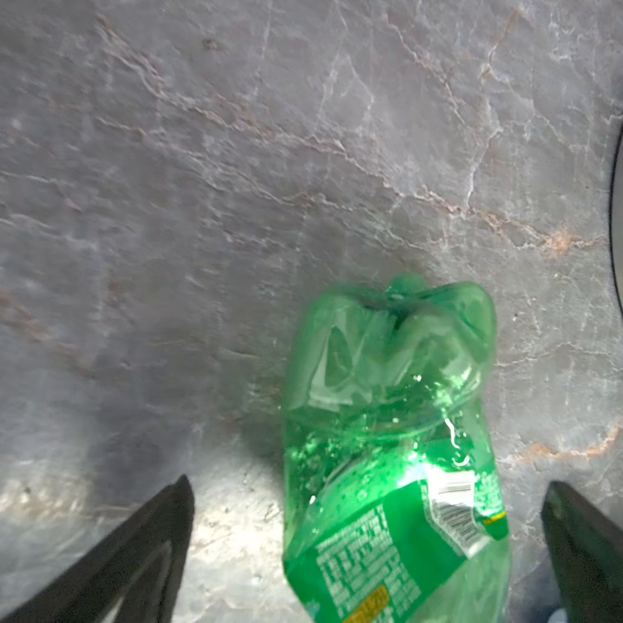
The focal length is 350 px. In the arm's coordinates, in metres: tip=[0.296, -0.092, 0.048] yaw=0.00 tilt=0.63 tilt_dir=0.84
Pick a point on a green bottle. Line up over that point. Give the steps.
Green bottle: pixel (394, 548)
Spot straight below the gripper: (342, 493)
Gap right in the picture ≈ 0.019 m
Gap up in the picture ≈ -0.021 m
Picture right, in the arm's axes = (cos(yaw), sin(yaw)) = (cos(0.00), sin(0.00)) = (1.000, 0.000)
Picture up, in the arm's axes = (-sin(yaw), cos(yaw)) = (0.000, 1.000)
Move = gap right × picture right + gap up × picture up = 0.019 × (1.000, 0.000) + (-0.021) × (0.000, 1.000) = (0.019, -0.021) m
Goal = tip + move = (0.296, -0.092) + (0.019, -0.021) = (0.315, -0.113) m
Distance to move = √(0.019² + (-0.021)²) = 0.028 m
Lined up before moving (within 0.02 m)? 0.028 ≥ 0.02, so no
